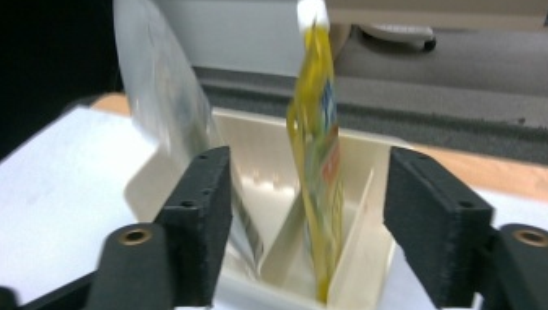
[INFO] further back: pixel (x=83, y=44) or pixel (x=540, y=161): pixel (x=83, y=44)
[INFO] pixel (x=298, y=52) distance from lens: 1.50 metres
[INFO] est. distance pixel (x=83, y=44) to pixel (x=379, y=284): 1.71 metres
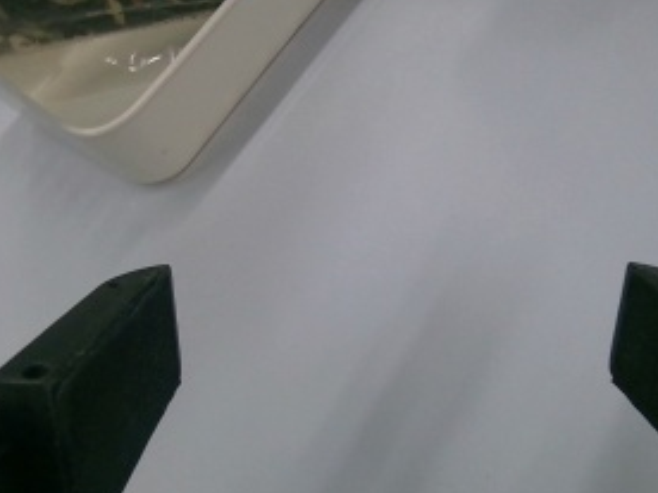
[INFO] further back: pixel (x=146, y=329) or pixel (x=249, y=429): pixel (x=249, y=429)
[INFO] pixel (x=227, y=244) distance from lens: 0.22 metres
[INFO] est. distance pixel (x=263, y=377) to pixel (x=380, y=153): 0.10 metres
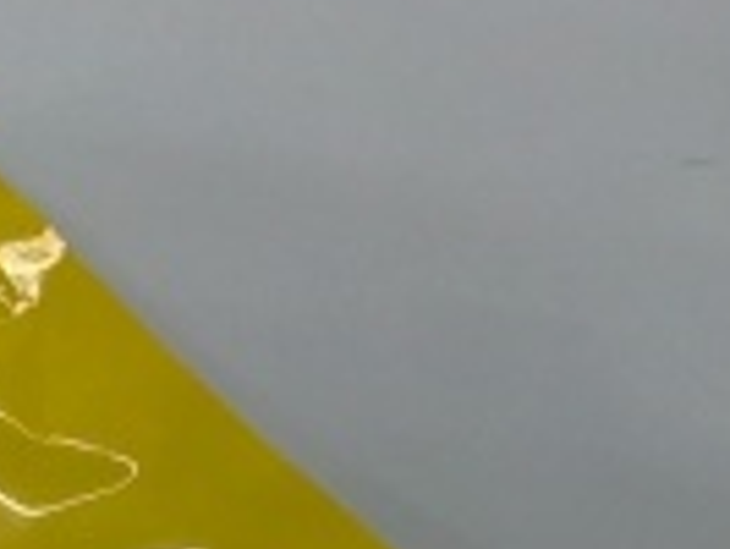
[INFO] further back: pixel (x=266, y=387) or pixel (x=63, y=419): pixel (x=266, y=387)
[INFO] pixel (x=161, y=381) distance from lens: 0.15 metres
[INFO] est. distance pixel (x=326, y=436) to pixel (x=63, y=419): 0.04 metres
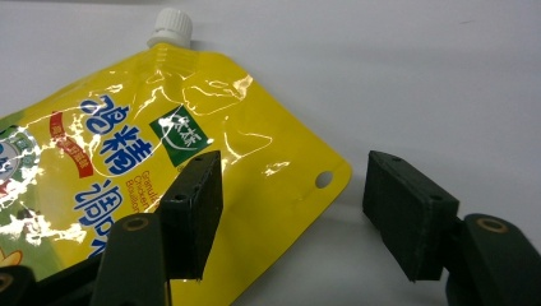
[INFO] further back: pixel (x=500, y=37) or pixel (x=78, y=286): pixel (x=500, y=37)
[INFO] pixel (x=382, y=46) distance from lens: 0.14 metres
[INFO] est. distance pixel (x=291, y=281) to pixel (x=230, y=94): 0.09 metres
